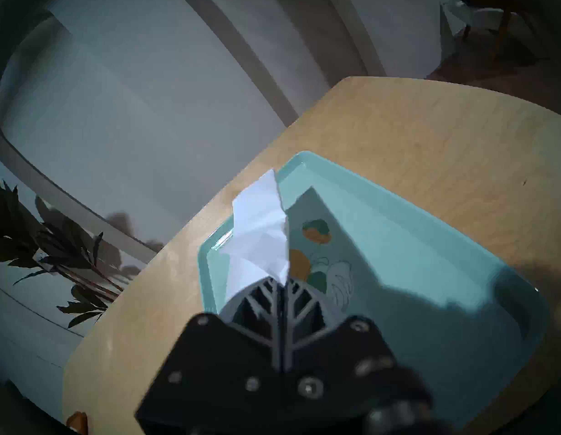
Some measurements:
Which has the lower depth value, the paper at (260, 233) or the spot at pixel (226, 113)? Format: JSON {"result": "paper at (260, 233)"}
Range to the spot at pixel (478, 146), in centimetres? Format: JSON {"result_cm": 18.4}
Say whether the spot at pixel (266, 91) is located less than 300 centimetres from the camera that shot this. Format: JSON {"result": true}
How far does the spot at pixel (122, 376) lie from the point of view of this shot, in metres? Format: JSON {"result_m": 0.312}
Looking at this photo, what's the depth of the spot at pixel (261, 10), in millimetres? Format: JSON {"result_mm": 1131}
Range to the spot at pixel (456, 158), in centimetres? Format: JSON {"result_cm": 19.4}
